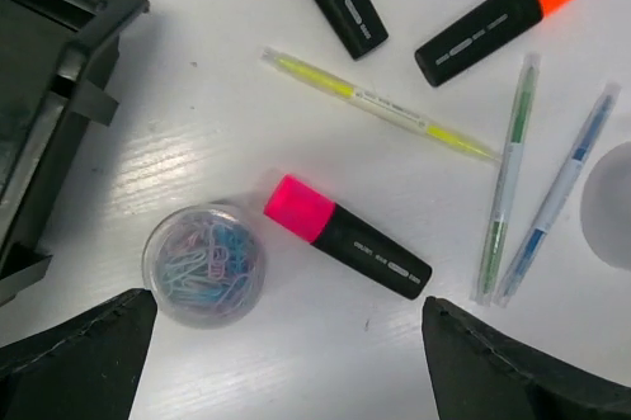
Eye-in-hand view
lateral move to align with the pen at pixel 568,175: 16.8 cm right
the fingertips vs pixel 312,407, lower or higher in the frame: higher
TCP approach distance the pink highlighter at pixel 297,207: 10.7 cm
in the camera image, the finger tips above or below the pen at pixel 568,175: below
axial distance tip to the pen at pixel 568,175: 15.0 cm
